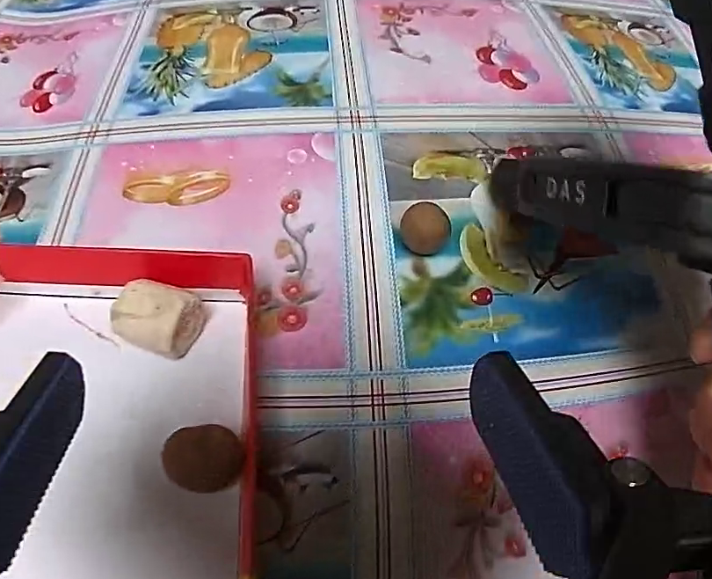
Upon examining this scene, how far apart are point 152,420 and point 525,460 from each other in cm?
13.8

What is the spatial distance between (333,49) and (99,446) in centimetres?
26.0

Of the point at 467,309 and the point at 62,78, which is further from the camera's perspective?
the point at 62,78

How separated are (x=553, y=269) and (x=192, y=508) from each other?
0.575ft

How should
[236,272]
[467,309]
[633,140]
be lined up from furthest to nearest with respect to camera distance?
[633,140], [467,309], [236,272]

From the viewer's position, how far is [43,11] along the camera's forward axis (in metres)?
0.342

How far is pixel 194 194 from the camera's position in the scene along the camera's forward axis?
24.6cm

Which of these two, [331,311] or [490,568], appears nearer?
[490,568]

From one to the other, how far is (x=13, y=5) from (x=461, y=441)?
17.84 inches

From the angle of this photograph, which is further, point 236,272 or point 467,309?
point 467,309

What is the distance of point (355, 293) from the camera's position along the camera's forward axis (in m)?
0.222

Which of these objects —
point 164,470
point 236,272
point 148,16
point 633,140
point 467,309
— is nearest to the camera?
point 164,470

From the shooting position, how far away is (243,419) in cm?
18.4

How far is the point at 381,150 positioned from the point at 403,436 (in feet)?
0.466

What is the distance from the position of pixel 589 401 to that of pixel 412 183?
12.9 centimetres

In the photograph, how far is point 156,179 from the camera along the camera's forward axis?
250 mm

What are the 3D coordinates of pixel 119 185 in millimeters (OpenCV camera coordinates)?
(-117, -50, 247)

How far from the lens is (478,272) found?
22.9 cm

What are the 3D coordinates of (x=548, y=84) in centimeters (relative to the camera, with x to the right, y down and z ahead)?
(12.1, -12.0, 30.0)

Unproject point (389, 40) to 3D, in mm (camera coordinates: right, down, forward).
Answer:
(25, -156, 318)

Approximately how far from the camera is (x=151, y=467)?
0.569 feet

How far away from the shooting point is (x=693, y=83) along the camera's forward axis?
0.318m

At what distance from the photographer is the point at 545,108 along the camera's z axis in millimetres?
288
